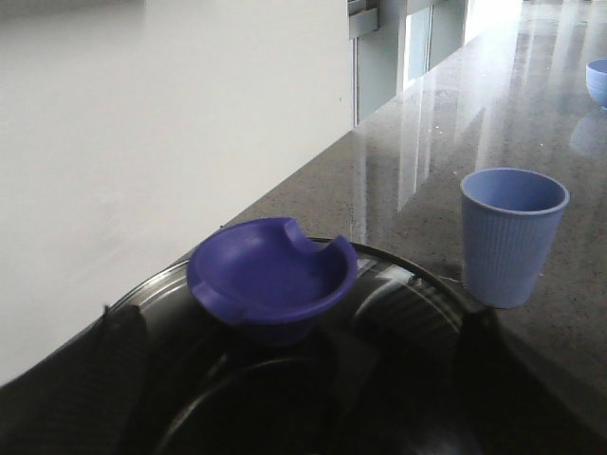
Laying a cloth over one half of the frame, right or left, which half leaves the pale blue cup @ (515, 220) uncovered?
left
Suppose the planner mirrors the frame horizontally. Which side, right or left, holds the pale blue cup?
left
